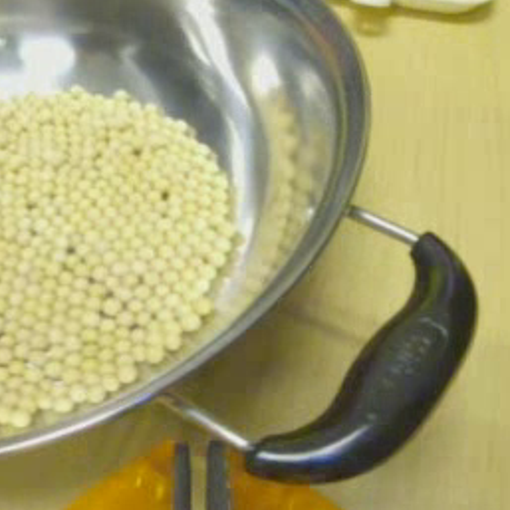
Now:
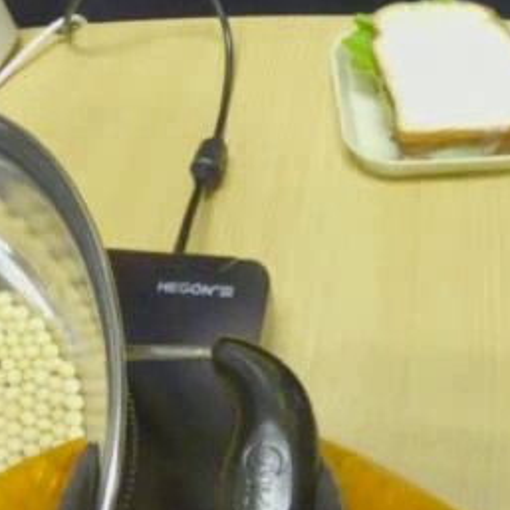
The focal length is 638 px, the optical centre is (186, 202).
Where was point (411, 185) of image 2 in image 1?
out of view
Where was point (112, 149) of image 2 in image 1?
out of view
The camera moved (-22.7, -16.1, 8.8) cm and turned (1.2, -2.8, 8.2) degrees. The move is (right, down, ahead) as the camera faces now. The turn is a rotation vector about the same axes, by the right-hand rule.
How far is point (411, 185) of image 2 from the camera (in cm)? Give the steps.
Same point in image 1: out of view, so can't triangulate
Estimated depth ≈ 35.1 cm
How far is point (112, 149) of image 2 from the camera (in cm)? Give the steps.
Same point in image 1: out of view, so can't triangulate
Estimated depth ≈ 42.7 cm
